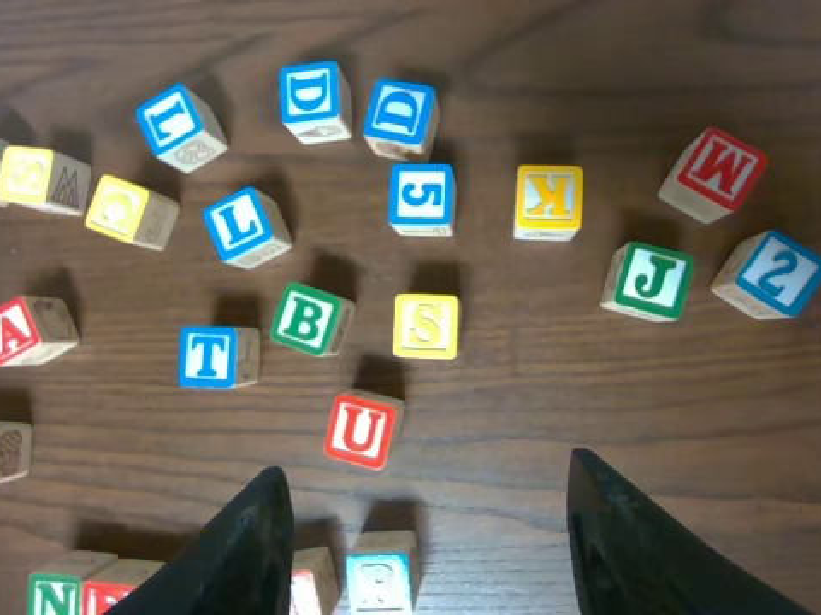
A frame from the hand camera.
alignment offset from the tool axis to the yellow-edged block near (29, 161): left by 8.3 inches, up by 0.7 inches
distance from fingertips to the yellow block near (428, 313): 6.7 inches
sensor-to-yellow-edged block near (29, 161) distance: 11.7 inches
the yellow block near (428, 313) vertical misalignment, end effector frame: down by 1.7 inches
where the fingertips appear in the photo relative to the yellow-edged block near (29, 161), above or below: below
